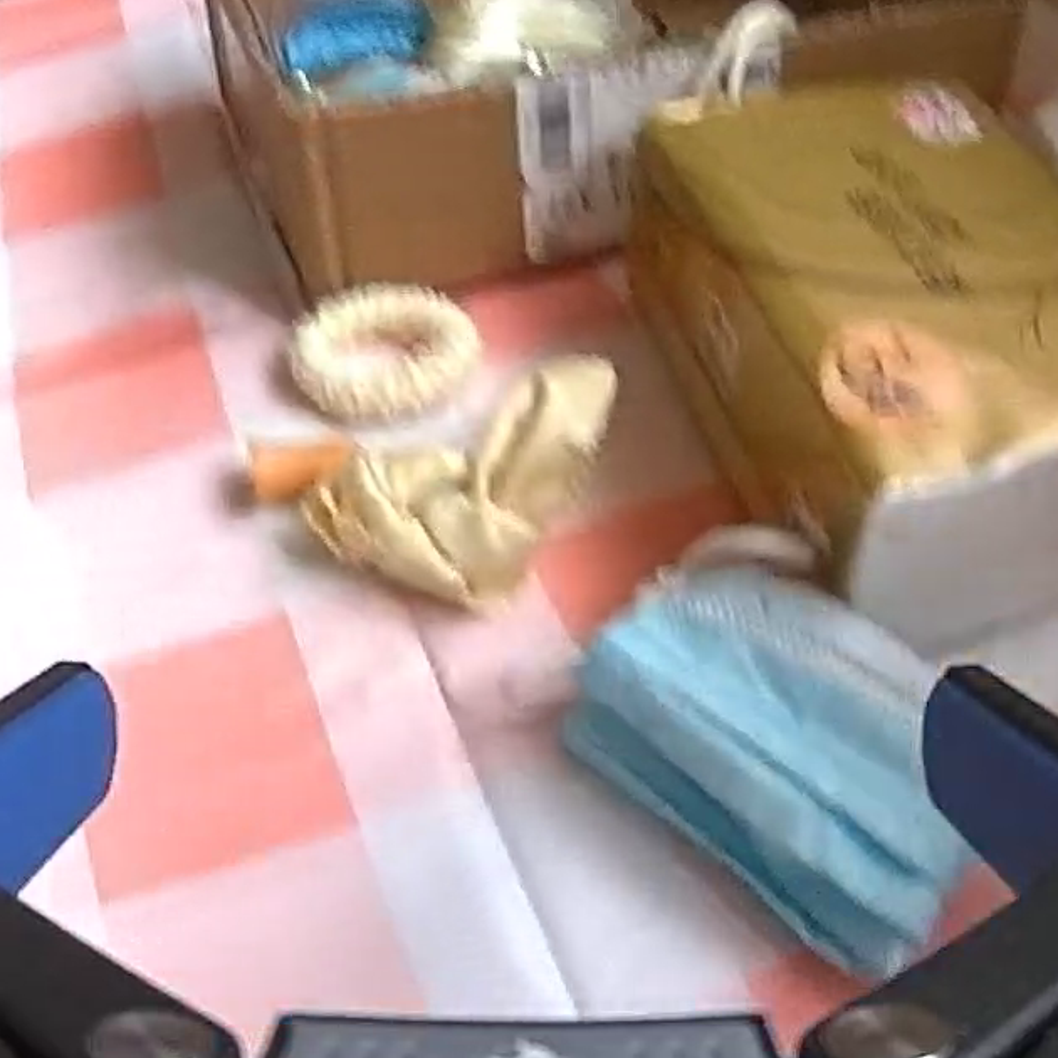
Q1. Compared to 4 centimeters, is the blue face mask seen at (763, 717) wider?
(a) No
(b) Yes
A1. b

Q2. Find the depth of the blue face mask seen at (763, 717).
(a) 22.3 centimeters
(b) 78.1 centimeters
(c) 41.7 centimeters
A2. a

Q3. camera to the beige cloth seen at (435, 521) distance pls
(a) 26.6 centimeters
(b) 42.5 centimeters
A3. a

